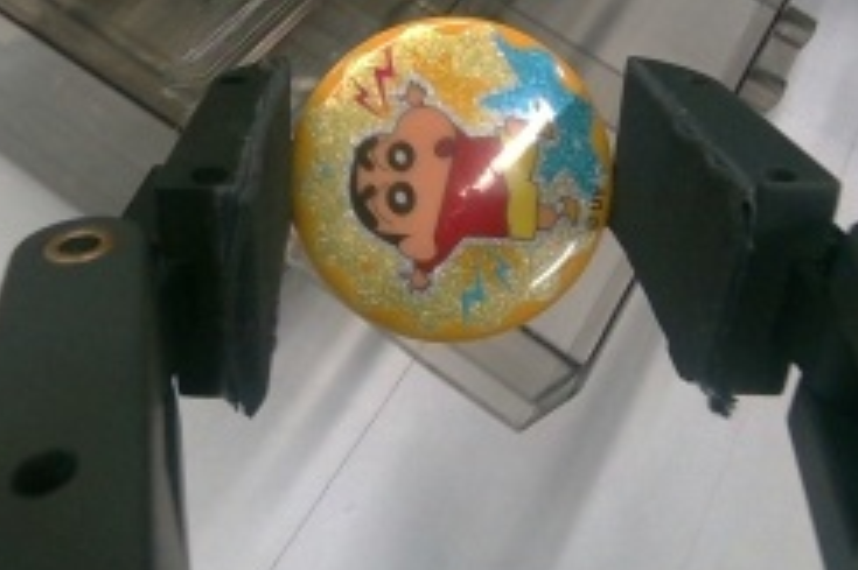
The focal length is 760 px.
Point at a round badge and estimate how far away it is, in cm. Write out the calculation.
Pixel: (450, 145)
Opposite edges: (453, 19), (453, 337)
Apparent size = 337 - 19 = 318 px
Real size ≈ 4.4 cm
Depth = focal length · real size / apparent size = 760 · 4.4 / 318 = 10.5 cm
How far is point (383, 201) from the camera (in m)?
0.104
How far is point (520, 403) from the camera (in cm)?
14.2
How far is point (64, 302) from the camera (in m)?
0.068
